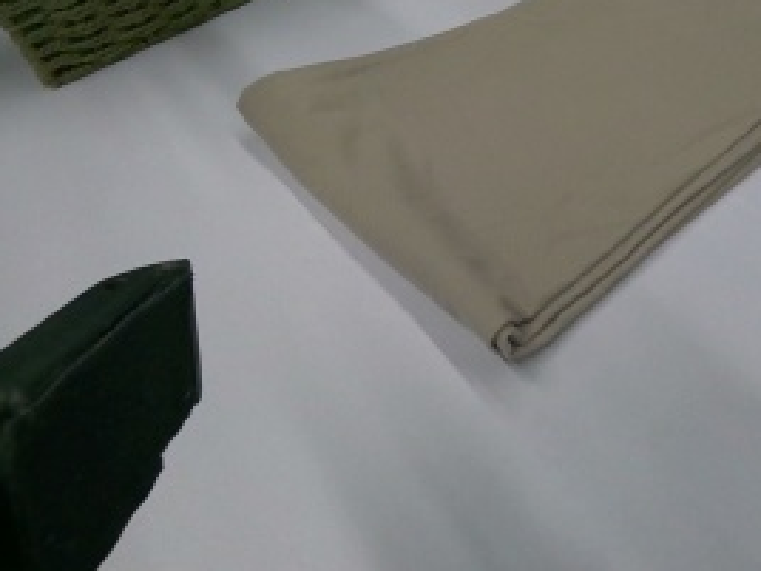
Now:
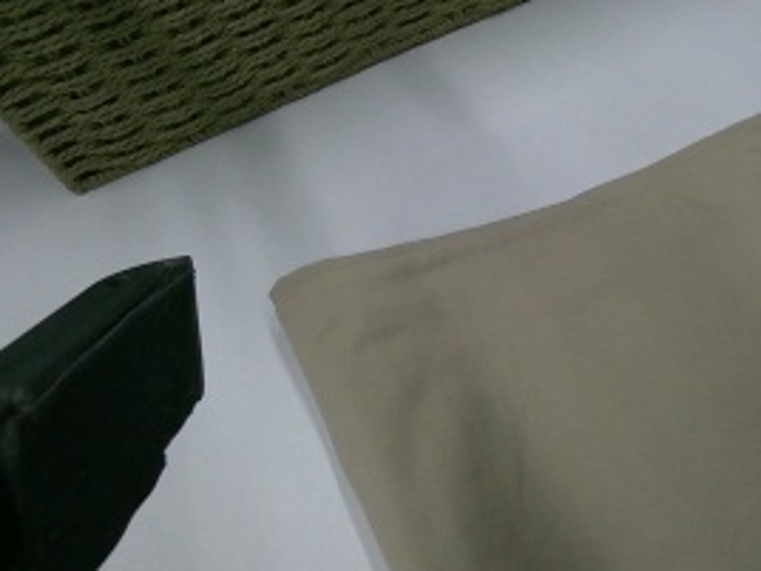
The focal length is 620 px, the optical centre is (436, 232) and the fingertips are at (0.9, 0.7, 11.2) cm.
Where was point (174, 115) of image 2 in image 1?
[133, 16]
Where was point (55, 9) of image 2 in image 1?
out of view
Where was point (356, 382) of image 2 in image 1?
[311, 133]
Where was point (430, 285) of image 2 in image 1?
[355, 82]
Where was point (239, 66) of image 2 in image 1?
out of view
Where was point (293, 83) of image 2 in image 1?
out of view
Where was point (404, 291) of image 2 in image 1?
[337, 85]
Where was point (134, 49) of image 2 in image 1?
out of view
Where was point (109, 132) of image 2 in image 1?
[80, 29]
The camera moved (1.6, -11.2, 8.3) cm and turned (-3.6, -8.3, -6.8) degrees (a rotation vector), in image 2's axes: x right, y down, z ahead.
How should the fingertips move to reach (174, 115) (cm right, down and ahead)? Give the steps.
Match in image 1: (133, 16)
Lens distortion: small
With the camera's turn undone = (133, 16) rotated by (3.6, 8.3, 6.8) degrees = (260, -44)
Parallax in y = -44 - 115 = -159 px
Pixels from centre = -44 - 232 = -276 px
Depth = (focal length * move down - pixels from centre * move ahead) / parallax = (620 * (-11.2) - (-276) * 8.3) / (-159) = (-6944 - (-2290.8)) / (-159) = -4653.2 / (-159) = 29.3 cm
Right of the camera = (x - centre x) * depth / focal length = (174 - 436) * 29.3 / 620 = -12.4 cm
Down from the camera = (y - centre y) * depth / focal length = (115 - 232) * 29.3 / 620 = -5.5 cm
From the fingertips = (right, down, depth) - fingertips = (-12.4, -5.5, 29.3) - (0.9, 0.7, 11.2) = (-13.3, -6.2, 18.1) cm
Is that point where the fingertips would close? no
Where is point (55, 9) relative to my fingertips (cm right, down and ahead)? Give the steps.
Match in image 1: out of view, so can't triangulate
Estimated depth: about 24.1 cm
Right of the camera: about -15.0 cm
Down from the camera: about -8.8 cm
From the fingertips = (right, down, depth) - fingertips = (-15.0, -8.8, 24.1) - (0.9, 0.7, 11.2) = (-15.9, -9.5, 12.9) cm
Is that point where the fingertips would close? no
